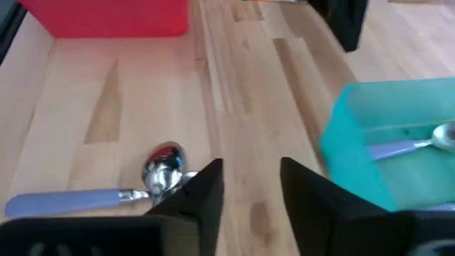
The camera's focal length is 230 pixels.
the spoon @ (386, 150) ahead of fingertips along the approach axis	10.2 centimeters.
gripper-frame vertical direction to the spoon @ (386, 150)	Down.
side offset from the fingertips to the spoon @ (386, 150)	13.7 centimeters right.
